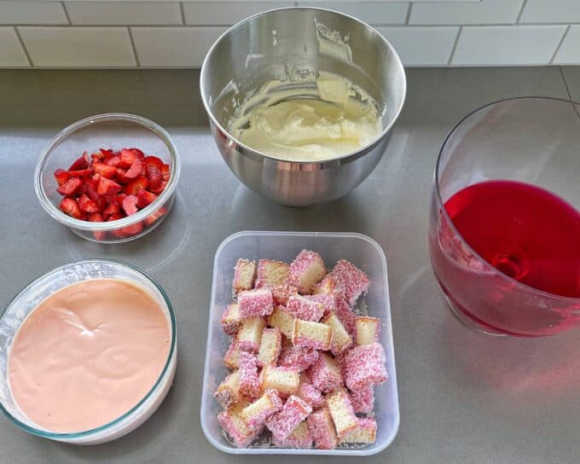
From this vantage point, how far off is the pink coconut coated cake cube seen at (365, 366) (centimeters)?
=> 88.2 cm or so.
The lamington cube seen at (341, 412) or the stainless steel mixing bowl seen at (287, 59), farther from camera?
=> The stainless steel mixing bowl, it's more distant.
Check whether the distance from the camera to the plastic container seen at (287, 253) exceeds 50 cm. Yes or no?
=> Yes.
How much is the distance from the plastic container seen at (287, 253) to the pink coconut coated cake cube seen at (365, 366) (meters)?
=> approx 0.170 m
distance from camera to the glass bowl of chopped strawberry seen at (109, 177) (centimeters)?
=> 101.1 cm from the camera.
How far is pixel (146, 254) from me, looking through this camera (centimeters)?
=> It's roughly 100.0 cm from the lens.
